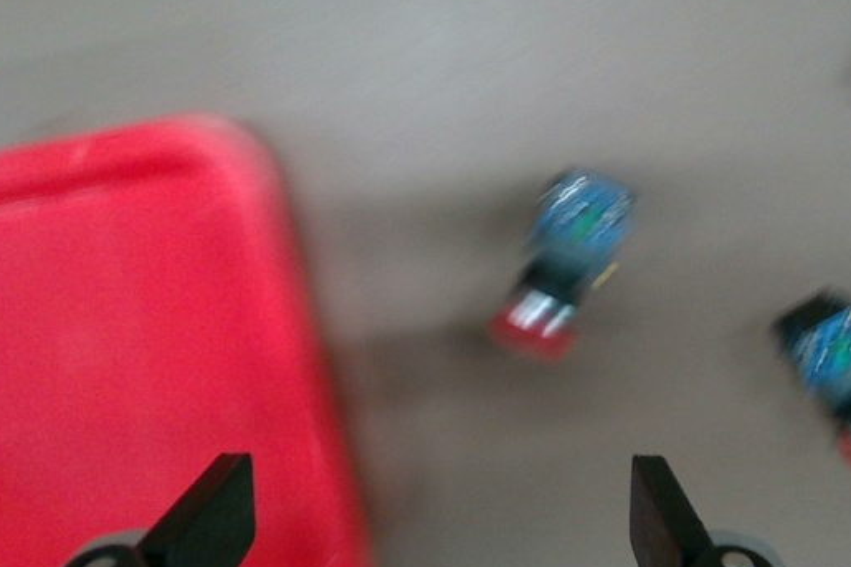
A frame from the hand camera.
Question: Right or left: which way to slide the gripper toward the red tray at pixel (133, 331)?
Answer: left

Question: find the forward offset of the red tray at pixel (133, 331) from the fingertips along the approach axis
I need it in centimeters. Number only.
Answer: 14.4

